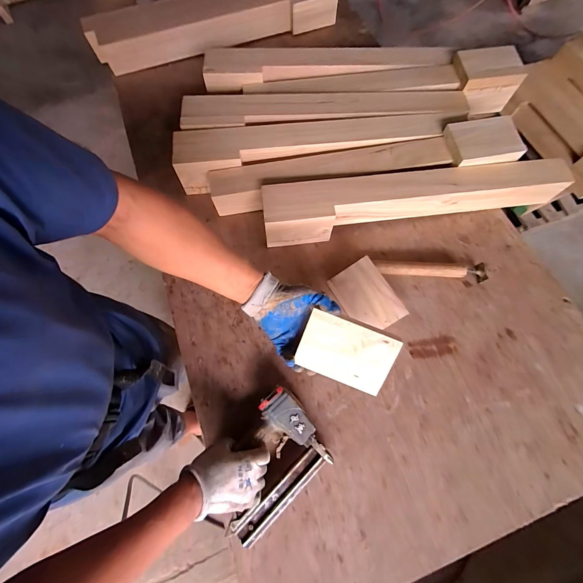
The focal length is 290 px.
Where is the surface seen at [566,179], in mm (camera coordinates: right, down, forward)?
(646, -262, 670)

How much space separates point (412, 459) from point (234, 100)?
91.1 cm

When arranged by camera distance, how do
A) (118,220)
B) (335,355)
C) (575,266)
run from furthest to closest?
1. (575,266)
2. (335,355)
3. (118,220)

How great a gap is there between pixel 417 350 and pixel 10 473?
63.7 centimetres

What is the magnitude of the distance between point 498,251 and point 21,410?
87.8cm

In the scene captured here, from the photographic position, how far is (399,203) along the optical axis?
0.656 metres

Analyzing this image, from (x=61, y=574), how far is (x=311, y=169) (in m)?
0.759

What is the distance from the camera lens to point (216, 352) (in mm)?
619

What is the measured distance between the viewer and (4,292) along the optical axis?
0.204 m

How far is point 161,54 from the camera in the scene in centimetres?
91.2

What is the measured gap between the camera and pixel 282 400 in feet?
1.724

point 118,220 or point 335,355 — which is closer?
point 118,220

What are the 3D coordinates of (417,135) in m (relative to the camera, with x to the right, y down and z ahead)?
(0.314, -0.387, 0.714)

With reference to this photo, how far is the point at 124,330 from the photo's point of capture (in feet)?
1.644

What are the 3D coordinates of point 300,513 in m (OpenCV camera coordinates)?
(0.017, 0.410, 0.523)

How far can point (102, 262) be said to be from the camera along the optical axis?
5.355 ft

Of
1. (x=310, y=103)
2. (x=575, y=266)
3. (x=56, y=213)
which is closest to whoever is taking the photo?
(x=56, y=213)

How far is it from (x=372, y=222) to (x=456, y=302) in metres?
0.276

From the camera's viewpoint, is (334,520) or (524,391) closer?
(334,520)

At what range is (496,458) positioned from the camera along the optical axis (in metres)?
0.542

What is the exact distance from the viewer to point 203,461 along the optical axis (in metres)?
0.464

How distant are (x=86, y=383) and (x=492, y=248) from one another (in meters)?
0.835

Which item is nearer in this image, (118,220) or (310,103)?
(118,220)
